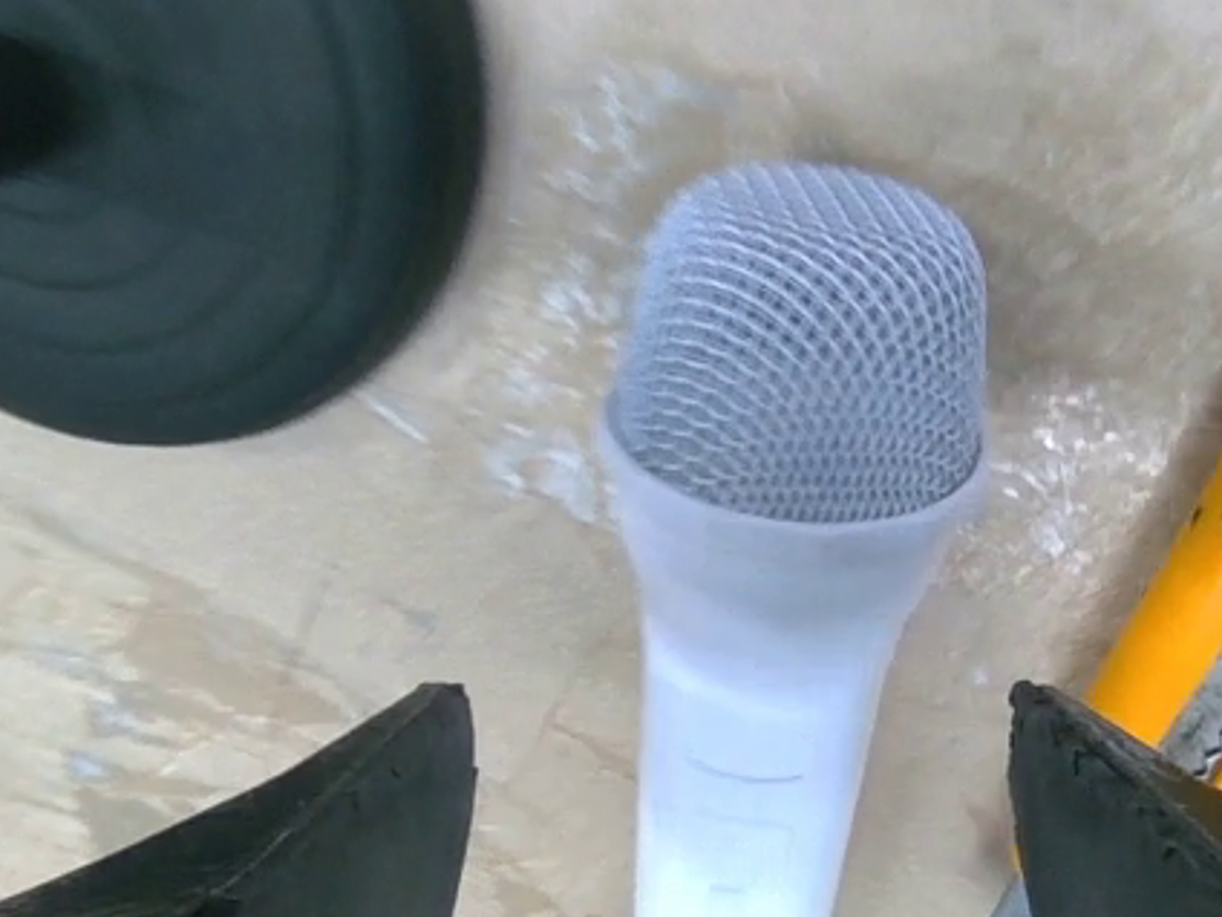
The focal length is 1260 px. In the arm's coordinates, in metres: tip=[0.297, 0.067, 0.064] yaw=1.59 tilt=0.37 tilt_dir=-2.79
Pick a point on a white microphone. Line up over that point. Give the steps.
White microphone: at (796, 410)
Going straight down, the gripper lands at: (751, 661)
Gap right in the image ~ 0.006 m
Gap up in the image ~ 0.036 m
Image right, in the arm's axes = (cos(yaw), sin(yaw)) = (cos(1.59), sin(1.59)) = (-0.019, 1.000)
Image up, in the arm's axes = (-sin(yaw), cos(yaw)) = (-1.000, -0.019)
Move = gap right * image right + gap up * image up = 0.006 * (-0.019, 1.000) + 0.036 * (-1.000, -0.019) = (-0.036, 0.005) m
Goal = tip + move = (0.297, 0.067) + (-0.036, 0.005) = (0.261, 0.072) m
Distance to move = sqrt((-0.036)**2 + 0.005**2) = 0.036 m
Lined up to begin with (within 0.02 m)? 0.036 >= 0.02, so no
